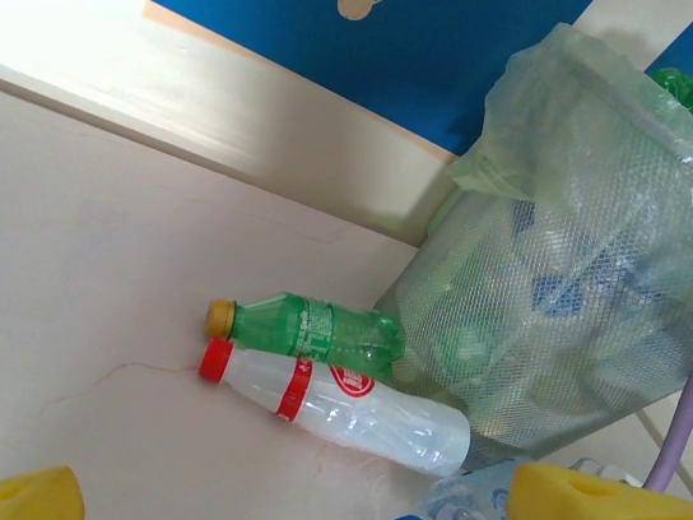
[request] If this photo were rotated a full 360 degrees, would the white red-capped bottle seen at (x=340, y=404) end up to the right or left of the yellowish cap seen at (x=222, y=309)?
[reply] right
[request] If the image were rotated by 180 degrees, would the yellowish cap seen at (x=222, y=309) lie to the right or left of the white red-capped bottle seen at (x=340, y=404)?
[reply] right
